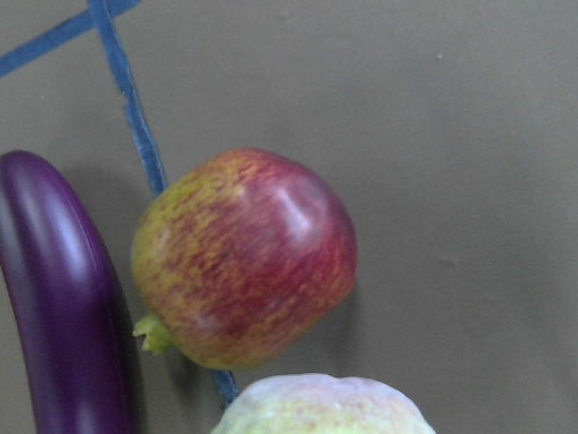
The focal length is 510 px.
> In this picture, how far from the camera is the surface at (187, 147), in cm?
~23.5 cm
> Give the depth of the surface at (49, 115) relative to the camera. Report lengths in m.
~0.251 m
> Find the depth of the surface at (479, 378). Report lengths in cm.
~20.6 cm
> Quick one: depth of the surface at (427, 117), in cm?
~21.2 cm
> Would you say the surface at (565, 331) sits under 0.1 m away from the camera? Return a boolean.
False
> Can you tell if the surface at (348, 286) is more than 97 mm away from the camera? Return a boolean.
True
